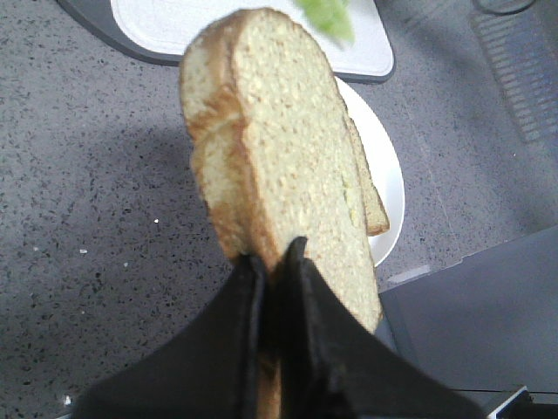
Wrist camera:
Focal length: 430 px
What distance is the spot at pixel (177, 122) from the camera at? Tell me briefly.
Along the camera's viewing axis, the spot at pixel (177, 122) is 30.3 cm out.
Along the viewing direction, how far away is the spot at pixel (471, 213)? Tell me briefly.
The distance from the camera to the spot at pixel (471, 213) is 46.7 cm.
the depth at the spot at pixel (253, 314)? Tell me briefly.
From where the picture was taken, the spot at pixel (253, 314) is about 8.9 cm away.
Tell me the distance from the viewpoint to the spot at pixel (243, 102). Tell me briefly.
The spot at pixel (243, 102) is at a depth of 11.5 cm.
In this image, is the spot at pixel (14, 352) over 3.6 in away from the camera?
yes
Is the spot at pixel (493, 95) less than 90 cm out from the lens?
yes
